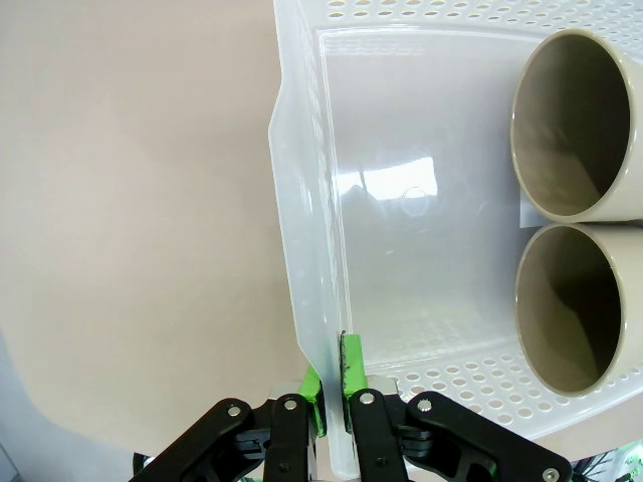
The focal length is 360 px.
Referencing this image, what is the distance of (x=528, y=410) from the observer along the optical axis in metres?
0.164

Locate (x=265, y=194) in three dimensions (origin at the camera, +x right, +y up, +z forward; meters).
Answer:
(-0.035, 0.032, 0.227)

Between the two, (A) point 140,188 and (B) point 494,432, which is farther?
(A) point 140,188

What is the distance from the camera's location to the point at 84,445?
1.121 feet

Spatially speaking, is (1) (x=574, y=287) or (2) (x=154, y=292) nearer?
(1) (x=574, y=287)

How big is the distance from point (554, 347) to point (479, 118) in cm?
13.7

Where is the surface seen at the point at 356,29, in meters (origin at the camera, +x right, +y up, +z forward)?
(0.019, 0.119, 0.176)

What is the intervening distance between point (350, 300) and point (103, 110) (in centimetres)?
22.4

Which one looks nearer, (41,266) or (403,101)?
(403,101)

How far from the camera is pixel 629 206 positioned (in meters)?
0.122

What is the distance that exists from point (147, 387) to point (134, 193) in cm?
17.5

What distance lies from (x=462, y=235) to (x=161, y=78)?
22.1 centimetres

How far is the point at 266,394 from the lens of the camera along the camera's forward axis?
0.882 ft

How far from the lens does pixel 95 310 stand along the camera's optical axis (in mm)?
274

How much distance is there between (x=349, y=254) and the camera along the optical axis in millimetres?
209

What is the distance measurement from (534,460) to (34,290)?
0.402 m

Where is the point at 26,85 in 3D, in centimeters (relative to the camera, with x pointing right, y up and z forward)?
(-26.6, 14.4, 22.7)

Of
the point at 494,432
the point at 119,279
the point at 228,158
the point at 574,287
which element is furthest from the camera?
the point at 119,279

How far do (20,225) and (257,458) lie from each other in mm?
330

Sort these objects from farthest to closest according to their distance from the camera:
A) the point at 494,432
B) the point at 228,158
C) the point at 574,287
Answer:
the point at 228,158
the point at 574,287
the point at 494,432

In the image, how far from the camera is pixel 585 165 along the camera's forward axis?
0.182m

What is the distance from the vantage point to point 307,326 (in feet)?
0.363

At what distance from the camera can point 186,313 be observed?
259 millimetres
